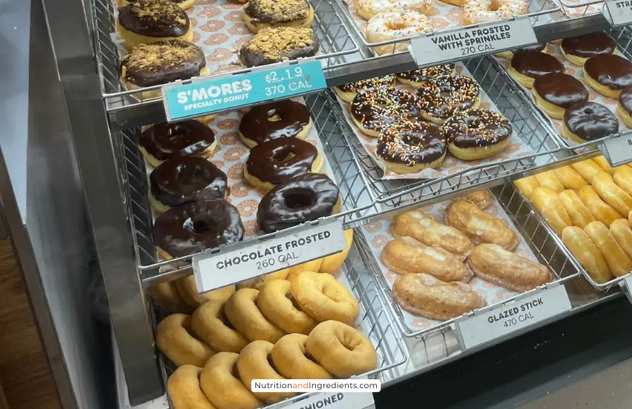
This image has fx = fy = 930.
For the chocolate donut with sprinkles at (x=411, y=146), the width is 8.9 cm.
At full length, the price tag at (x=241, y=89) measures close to 16.4 cm.
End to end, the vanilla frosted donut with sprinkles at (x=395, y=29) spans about 8.5 cm.
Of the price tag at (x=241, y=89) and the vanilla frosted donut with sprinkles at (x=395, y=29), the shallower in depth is the price tag.
